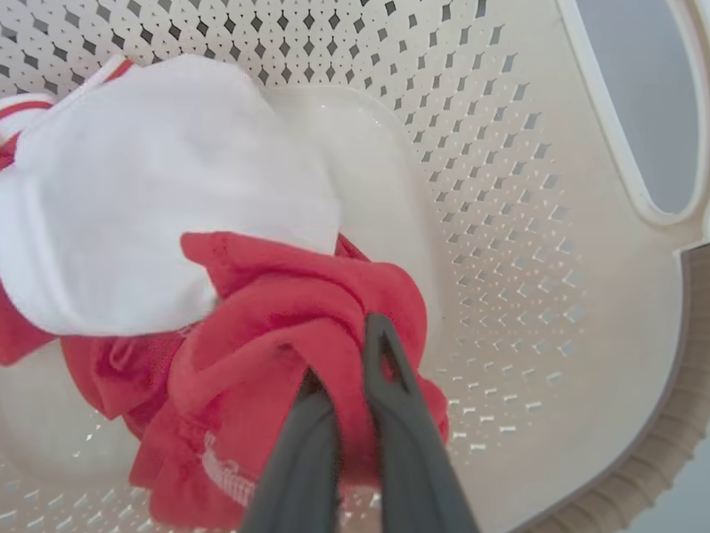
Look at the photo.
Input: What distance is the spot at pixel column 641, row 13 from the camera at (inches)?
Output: 13.4 in
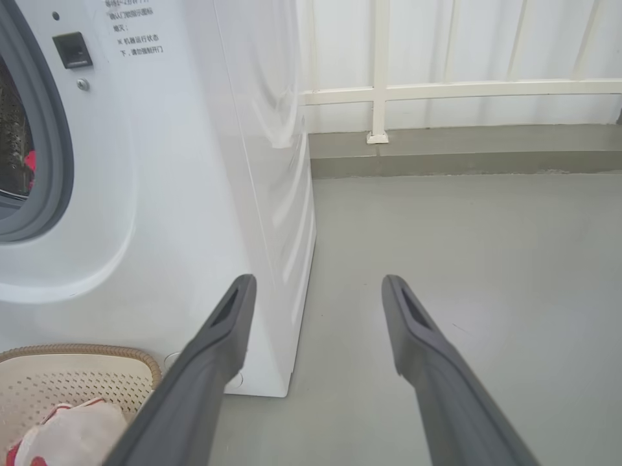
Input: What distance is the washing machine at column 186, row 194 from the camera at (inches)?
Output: 10.2 in
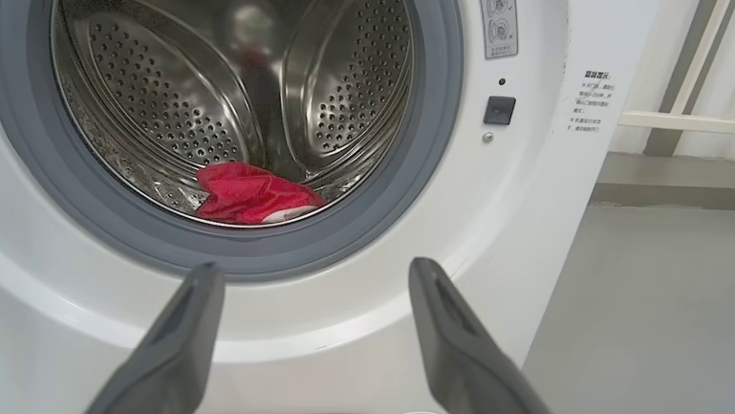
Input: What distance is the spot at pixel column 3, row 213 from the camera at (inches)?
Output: 13.2 in
